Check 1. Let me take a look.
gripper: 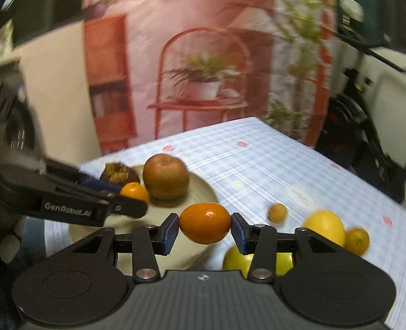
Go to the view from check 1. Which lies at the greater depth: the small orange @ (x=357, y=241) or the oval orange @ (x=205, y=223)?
The more distant is the small orange.

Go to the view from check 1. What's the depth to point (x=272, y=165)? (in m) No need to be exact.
It's roughly 0.36 metres from the lens.

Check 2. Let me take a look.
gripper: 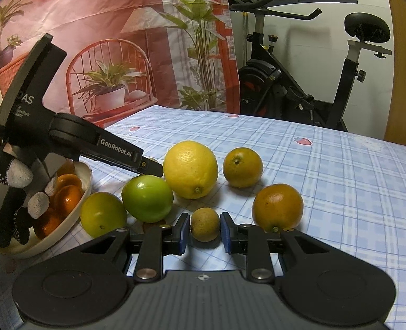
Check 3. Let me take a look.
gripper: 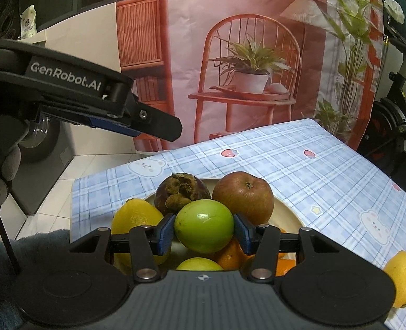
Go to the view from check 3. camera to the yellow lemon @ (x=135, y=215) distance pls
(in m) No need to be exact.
Approximately 0.15 metres.

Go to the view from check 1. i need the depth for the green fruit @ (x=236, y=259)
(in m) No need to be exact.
About 0.16 metres.

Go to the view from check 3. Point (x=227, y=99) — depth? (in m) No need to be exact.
Approximately 0.77 metres.

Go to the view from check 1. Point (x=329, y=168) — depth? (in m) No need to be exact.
Approximately 0.36 metres.

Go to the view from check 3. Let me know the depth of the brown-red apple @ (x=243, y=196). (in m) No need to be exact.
Roughly 0.17 metres from the viewpoint.

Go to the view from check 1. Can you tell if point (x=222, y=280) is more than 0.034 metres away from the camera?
yes

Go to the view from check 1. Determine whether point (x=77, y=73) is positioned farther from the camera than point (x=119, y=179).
yes

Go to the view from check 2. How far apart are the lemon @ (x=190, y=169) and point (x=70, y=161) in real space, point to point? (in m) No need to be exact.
Around 0.20 metres, point to point.

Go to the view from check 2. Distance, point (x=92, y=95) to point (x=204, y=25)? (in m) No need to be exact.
My estimate is 0.66 metres.

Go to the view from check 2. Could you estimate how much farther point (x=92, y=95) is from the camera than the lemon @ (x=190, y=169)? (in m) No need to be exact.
0.56 metres behind.

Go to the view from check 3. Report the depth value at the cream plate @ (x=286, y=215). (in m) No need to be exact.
The depth is 0.19 metres.

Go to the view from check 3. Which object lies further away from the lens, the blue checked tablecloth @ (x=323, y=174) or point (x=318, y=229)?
I think the blue checked tablecloth @ (x=323, y=174).

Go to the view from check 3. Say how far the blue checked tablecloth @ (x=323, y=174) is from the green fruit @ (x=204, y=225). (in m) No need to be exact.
Straight line: 0.26 metres.

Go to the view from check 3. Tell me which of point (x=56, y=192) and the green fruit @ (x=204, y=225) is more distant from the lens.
Probably point (x=56, y=192).

